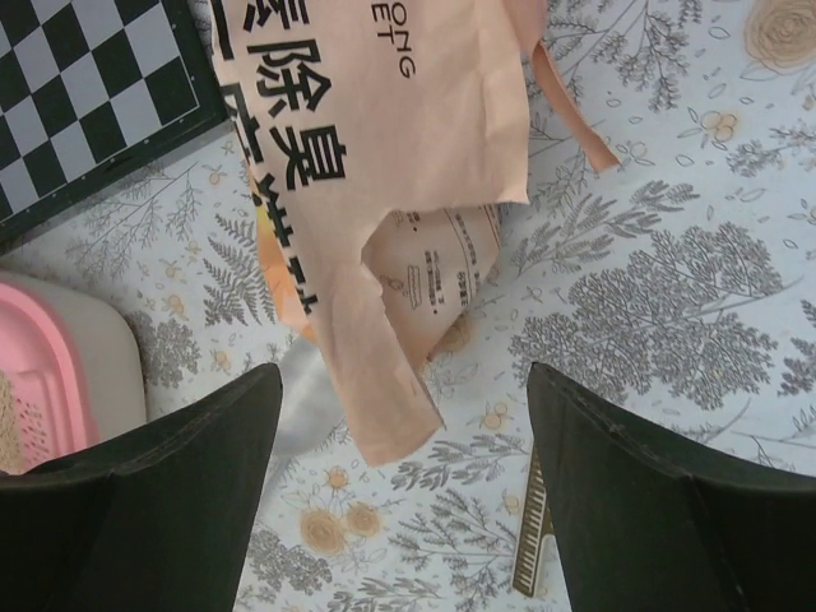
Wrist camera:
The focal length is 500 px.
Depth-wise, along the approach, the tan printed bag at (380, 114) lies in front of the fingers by 9 cm.
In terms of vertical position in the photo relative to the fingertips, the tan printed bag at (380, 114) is further up.
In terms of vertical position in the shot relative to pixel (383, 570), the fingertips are further up.
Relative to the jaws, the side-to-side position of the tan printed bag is 1 cm to the left.
